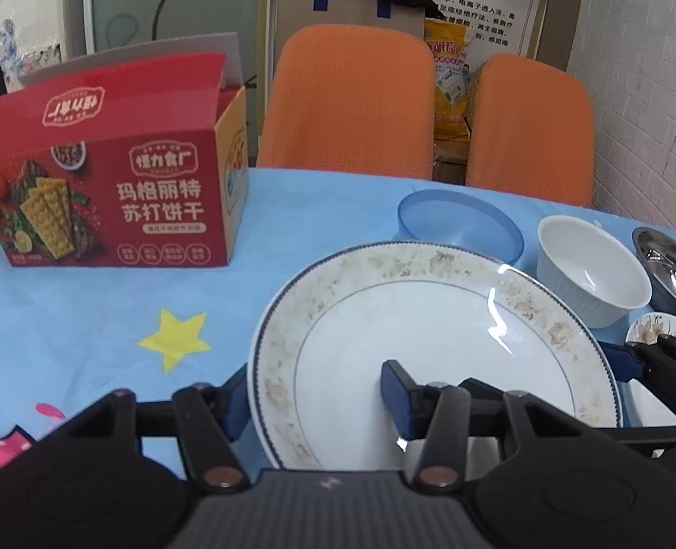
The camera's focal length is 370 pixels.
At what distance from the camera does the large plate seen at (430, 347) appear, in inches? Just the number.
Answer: 7.2
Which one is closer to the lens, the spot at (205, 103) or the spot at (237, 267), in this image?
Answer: spot at (205, 103)
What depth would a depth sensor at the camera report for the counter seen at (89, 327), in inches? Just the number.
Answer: 8.2
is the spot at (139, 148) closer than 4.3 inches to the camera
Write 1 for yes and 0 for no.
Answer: 0
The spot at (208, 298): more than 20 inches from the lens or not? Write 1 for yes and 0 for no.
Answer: 0
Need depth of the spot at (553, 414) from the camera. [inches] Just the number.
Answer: 3.1
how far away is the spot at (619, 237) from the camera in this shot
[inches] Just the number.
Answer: 14.2
